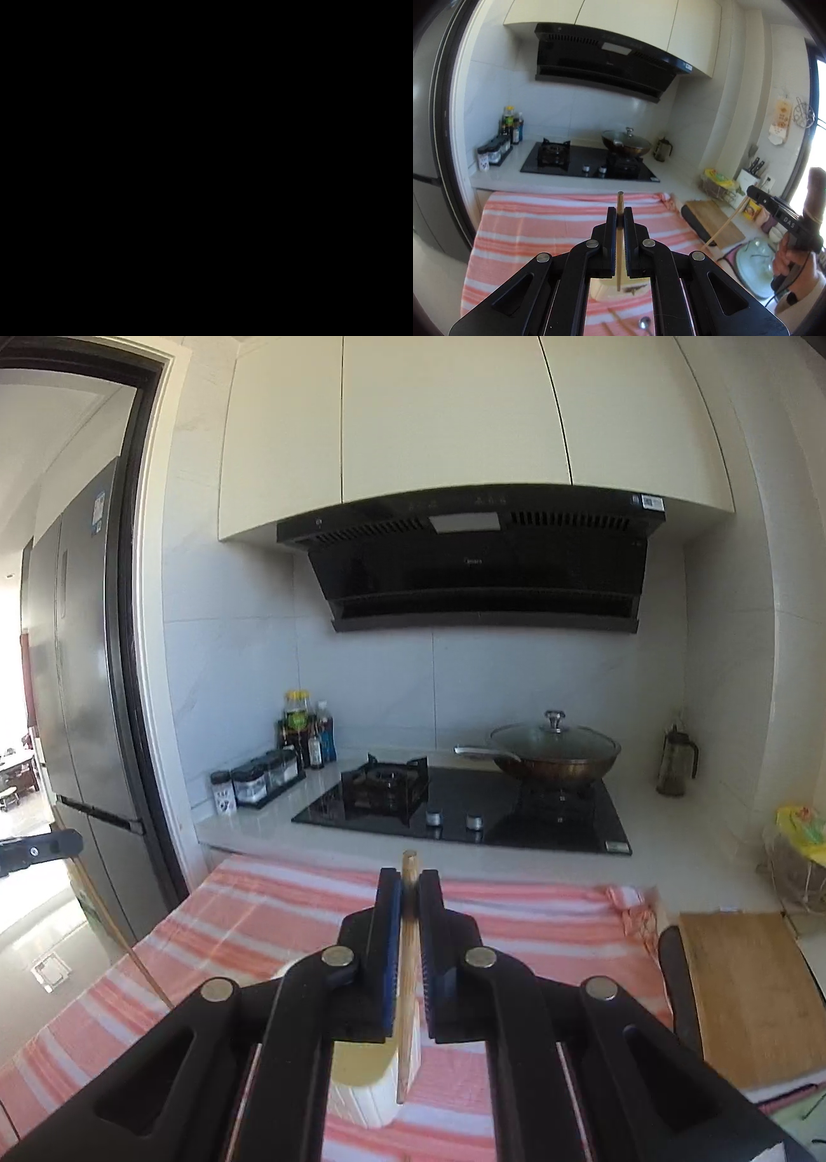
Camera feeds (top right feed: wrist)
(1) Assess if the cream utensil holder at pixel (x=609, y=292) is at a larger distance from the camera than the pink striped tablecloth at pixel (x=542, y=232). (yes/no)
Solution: No.
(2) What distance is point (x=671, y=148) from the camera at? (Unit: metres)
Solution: In camera coordinates, point (x=671, y=148) has a depth of 1.201 meters.
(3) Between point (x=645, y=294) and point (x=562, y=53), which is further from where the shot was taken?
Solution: Depth comparison of point (x=562, y=53) and point (x=645, y=294): the farther is point (x=562, y=53).
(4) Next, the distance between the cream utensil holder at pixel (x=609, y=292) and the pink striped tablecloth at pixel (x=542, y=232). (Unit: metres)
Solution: The Euclidean distance from the cream utensil holder at pixel (x=609, y=292) to the pink striped tablecloth at pixel (x=542, y=232) measures 0.307 meters.
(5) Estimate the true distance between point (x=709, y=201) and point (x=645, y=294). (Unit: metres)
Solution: The estimated distance from point (x=645, y=294) to point (x=709, y=201) is 0.633 meters.
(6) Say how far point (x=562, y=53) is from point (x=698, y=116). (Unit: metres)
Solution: The real-world distance between point (x=562, y=53) and point (x=698, y=116) is approximately 0.946 meters.
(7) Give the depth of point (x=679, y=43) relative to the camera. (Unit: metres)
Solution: Point (x=679, y=43) sits 0.636 meters from the camera.
